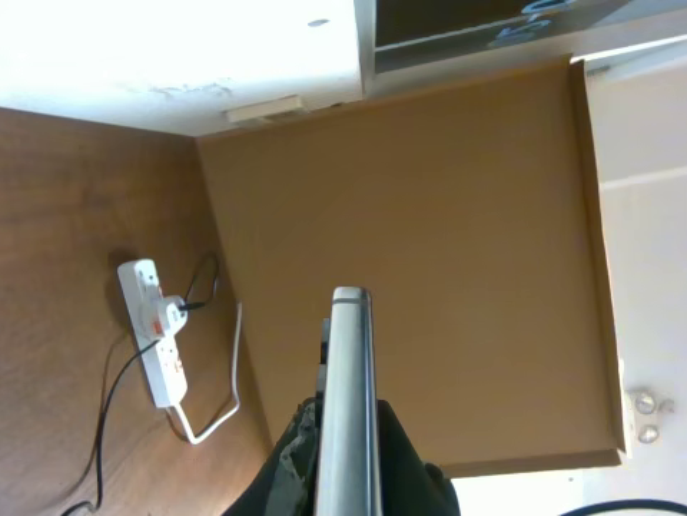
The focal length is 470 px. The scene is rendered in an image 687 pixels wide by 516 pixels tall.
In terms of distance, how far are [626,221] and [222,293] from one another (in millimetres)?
2258

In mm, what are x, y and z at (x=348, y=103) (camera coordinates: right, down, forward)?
(11, -309, 934)

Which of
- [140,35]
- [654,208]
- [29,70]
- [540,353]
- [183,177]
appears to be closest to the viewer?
[140,35]

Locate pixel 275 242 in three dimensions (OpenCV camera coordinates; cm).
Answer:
(-14.5, -3.2, 100.2)

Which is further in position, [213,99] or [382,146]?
[382,146]

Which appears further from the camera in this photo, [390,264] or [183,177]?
[390,264]

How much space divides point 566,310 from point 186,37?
2.868 ft

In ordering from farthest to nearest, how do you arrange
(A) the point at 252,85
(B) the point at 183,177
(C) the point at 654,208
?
(C) the point at 654,208 → (B) the point at 183,177 → (A) the point at 252,85

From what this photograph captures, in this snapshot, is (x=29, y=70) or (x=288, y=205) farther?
(x=288, y=205)

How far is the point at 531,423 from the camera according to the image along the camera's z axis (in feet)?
3.28

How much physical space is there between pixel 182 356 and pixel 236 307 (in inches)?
11.47

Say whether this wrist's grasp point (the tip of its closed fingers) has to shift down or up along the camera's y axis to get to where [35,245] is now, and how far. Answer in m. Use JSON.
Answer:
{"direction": "up", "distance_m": 0.046}

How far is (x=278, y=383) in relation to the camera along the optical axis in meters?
1.06

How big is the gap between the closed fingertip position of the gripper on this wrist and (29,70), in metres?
0.43

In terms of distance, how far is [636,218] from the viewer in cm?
238.2

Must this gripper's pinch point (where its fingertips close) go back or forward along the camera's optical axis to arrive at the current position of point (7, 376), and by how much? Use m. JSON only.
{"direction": "forward", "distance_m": 0.324}

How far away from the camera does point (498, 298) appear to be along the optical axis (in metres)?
0.97

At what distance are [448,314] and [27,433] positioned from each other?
2.478ft

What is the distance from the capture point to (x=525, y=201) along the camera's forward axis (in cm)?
93.0

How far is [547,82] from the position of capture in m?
0.89

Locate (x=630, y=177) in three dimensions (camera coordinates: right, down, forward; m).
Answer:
(1.277, -0.360, 2.024)

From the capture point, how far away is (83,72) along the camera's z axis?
16.20 inches

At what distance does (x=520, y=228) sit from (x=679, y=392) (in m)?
2.36

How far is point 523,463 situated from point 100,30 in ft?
3.55

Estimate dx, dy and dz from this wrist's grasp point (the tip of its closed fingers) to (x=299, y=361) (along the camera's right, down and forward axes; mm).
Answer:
(-98, 198, 949)

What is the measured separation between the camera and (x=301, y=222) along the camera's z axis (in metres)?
0.99

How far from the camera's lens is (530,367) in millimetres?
981
